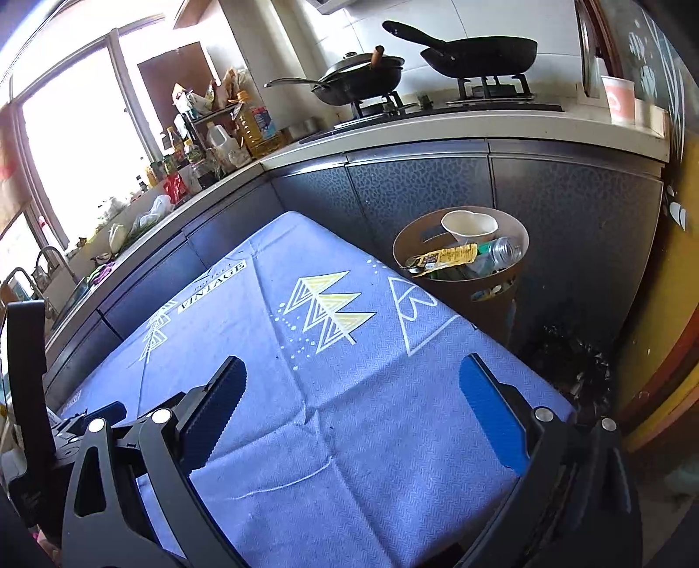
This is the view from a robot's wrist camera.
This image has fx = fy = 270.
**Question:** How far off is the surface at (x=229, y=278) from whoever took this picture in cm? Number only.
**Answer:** 46.3

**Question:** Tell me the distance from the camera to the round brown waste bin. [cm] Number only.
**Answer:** 33.3

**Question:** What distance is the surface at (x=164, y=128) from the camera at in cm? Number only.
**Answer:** 98.3

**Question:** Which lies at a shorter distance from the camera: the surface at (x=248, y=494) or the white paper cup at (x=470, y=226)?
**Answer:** surface at (x=248, y=494)

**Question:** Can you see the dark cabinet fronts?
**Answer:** yes

